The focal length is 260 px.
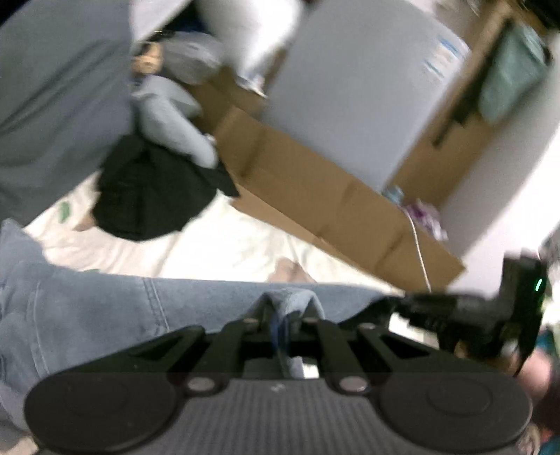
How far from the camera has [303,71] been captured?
1.828ft

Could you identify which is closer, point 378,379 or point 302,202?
point 378,379

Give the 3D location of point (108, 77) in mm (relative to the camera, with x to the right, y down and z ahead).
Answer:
(-308, -281, 313)

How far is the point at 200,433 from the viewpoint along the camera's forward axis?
3.8cm

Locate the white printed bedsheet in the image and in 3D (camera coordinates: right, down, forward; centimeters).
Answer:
(224, 245), at (-12.9, 1.8, 56.6)

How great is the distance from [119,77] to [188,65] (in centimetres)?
25.9

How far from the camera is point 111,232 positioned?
39.2 cm

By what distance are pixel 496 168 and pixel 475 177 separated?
0.097 metres

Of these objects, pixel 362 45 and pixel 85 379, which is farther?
pixel 362 45

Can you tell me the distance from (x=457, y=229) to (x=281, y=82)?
0.713 m

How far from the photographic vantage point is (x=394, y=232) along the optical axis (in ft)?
2.218

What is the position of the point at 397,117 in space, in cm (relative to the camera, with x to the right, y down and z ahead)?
(29.9, -31.2, 58.3)

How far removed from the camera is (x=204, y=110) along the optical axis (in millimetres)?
618

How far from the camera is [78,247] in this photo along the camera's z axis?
1.123 feet

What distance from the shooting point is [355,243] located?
2.389ft

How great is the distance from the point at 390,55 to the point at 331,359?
69.8 centimetres

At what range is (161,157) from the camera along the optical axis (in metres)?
0.471

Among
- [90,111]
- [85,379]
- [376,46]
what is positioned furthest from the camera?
[376,46]
